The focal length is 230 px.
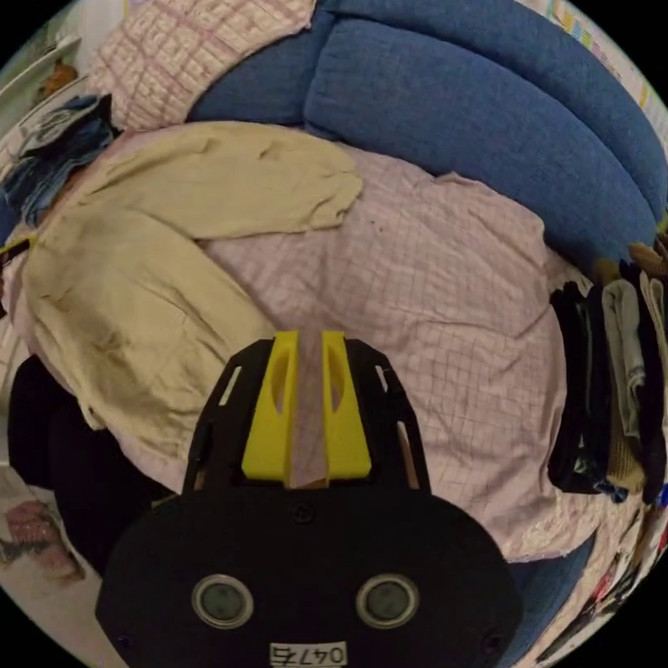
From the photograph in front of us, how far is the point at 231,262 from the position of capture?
325 mm

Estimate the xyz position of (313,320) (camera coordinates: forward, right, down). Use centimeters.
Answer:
(30.4, -2.8, -1.8)

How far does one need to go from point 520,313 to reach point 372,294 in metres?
0.31

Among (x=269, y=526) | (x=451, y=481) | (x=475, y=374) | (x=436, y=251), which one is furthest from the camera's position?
(x=436, y=251)

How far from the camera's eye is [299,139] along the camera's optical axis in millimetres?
458

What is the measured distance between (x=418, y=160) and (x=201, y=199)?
490mm

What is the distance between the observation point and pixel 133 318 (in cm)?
26.7

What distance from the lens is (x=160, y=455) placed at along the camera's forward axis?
0.22 m

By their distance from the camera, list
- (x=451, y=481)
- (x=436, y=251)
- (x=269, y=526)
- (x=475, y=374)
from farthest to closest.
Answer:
(x=436, y=251) → (x=475, y=374) → (x=451, y=481) → (x=269, y=526)

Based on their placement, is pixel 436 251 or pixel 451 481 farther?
pixel 436 251

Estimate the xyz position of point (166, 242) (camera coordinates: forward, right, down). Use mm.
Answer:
(301, -271, -151)

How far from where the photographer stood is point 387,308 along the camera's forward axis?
0.33 meters

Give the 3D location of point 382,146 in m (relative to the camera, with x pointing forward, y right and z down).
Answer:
(0.442, 0.121, -0.446)

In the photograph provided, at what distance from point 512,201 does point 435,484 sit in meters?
0.61

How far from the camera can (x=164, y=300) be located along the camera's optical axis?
0.28 metres

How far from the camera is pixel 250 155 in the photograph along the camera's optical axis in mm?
434

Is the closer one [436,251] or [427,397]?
[427,397]

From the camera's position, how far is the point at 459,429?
27.9 cm

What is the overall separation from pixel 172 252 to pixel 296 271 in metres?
0.21

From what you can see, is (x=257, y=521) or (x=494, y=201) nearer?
(x=257, y=521)

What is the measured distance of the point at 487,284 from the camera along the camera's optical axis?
379 millimetres

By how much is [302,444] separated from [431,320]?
0.820 ft

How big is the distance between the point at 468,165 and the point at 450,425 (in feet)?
1.77
